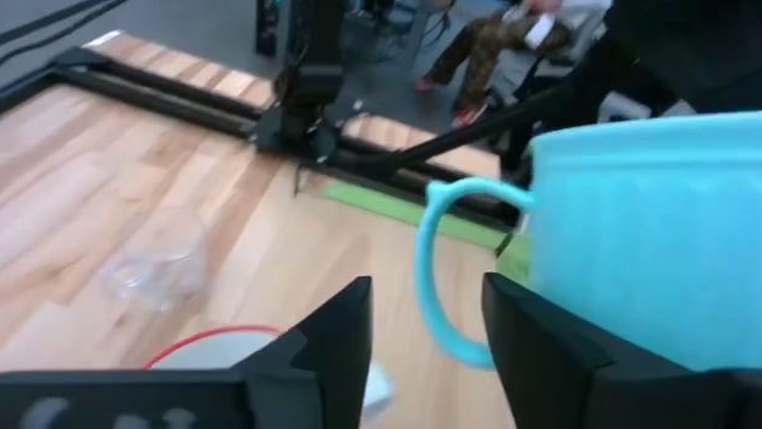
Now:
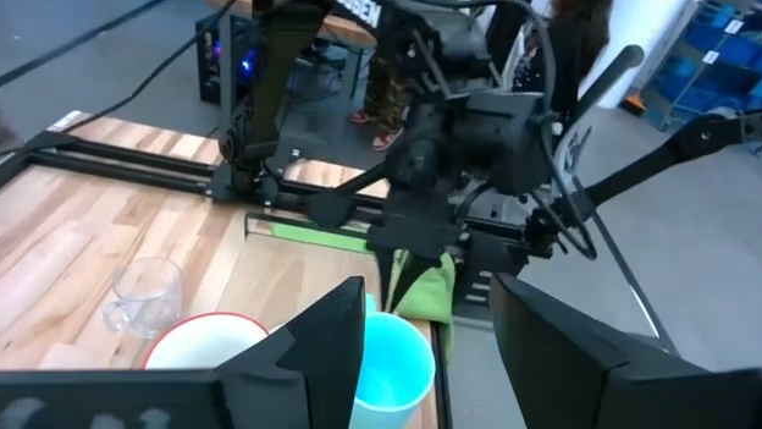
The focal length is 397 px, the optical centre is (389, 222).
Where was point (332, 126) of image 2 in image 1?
[390, 92]
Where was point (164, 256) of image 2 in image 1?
[191, 208]
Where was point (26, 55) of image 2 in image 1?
out of view
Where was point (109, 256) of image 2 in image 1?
[127, 200]
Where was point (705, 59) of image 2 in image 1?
out of view
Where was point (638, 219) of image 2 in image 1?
hidden
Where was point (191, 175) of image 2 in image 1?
[235, 116]
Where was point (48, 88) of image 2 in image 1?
[107, 25]
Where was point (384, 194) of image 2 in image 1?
[462, 165]
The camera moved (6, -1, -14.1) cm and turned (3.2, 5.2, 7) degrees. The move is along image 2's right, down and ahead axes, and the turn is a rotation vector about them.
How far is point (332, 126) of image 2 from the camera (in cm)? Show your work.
Match in image 1: (390, 92)
Lens distortion: small
Corrected for the turn = (390, 92) rotated by (-3.2, -5.2, -7) degrees = (340, 118)
Disparity in x = 340 − 332 = 8 px, too small to triangulate
Depth by eye ≈ 254.7 cm
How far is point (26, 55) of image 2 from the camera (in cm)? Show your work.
Match in image 1: out of view, so can't triangulate
Depth by eye ≈ 235.4 cm
